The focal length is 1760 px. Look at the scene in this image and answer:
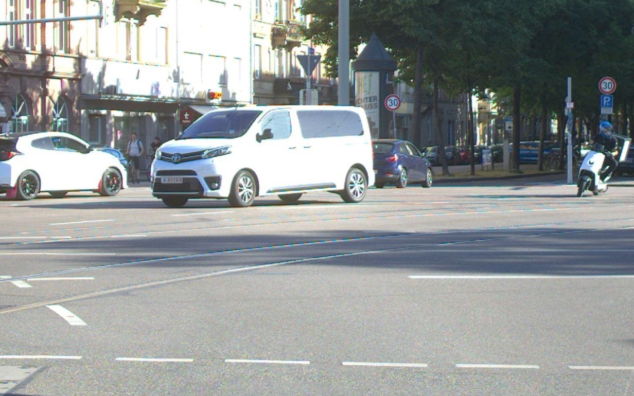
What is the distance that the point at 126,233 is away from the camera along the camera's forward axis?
77.9 feet

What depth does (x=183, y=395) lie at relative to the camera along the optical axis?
9.57 metres

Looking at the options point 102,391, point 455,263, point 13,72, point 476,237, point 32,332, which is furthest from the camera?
point 13,72

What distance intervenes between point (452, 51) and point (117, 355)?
208 ft

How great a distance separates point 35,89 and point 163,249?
52.4 m

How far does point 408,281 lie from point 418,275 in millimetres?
572

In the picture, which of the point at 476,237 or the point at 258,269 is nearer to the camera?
the point at 258,269

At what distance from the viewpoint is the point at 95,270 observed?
688 inches

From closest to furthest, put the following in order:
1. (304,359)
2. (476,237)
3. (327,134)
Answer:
(304,359), (476,237), (327,134)

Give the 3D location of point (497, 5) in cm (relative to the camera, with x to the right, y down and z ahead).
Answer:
(701, -742, 6838)

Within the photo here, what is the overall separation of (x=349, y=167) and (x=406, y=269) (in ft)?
52.5

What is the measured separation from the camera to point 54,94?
73173 mm

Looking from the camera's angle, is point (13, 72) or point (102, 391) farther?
point (13, 72)

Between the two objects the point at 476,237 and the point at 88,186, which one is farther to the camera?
the point at 88,186

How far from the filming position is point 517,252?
1997 cm

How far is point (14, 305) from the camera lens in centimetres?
1412

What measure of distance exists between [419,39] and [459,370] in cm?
6007

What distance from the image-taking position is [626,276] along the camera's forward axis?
17.3 m

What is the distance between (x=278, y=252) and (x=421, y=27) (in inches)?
1903

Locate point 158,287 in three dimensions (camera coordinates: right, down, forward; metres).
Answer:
(-1.42, 0.80, 15.87)

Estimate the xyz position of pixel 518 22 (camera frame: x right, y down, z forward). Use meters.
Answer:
(7.93, -6.86, 68.98)

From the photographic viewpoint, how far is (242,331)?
41.3 feet

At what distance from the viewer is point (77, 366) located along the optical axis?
1060 centimetres
